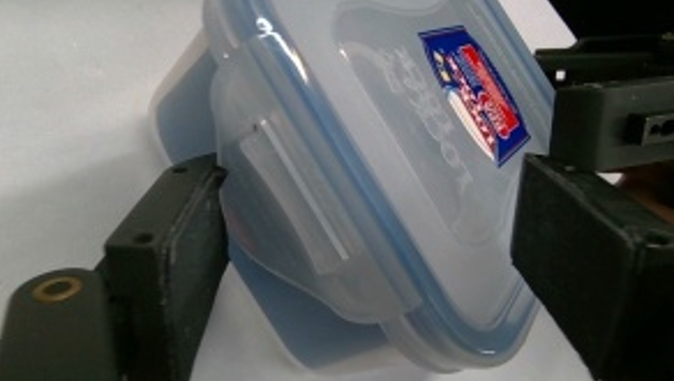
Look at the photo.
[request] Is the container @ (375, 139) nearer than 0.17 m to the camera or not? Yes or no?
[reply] yes
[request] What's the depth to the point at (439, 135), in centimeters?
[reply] 11
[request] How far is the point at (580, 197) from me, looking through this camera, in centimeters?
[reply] 7
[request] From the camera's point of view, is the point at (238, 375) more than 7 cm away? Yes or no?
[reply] yes
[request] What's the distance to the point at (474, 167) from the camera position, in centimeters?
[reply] 11
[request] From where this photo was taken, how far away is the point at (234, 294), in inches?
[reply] 5
